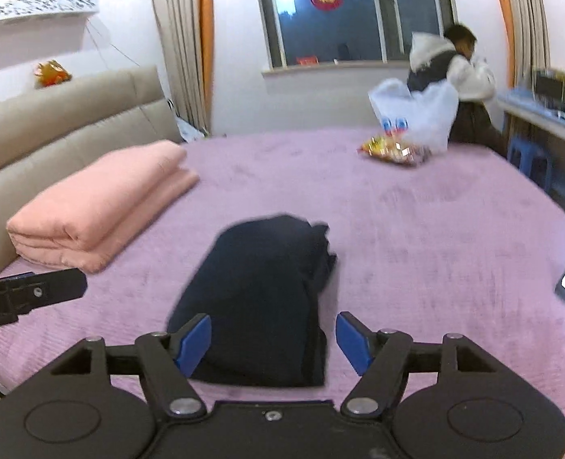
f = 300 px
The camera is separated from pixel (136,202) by 801 mm.
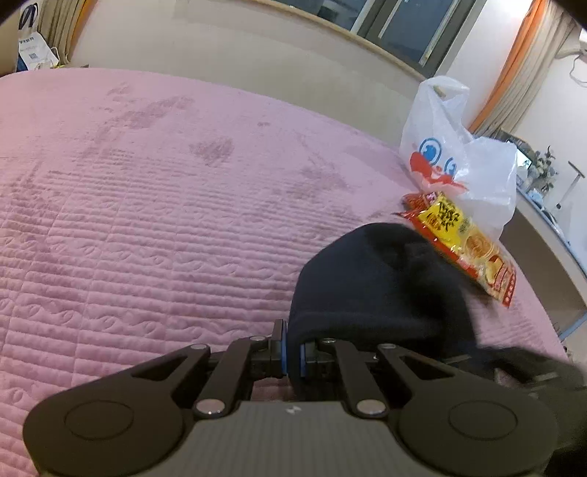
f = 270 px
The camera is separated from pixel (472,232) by 378 mm.
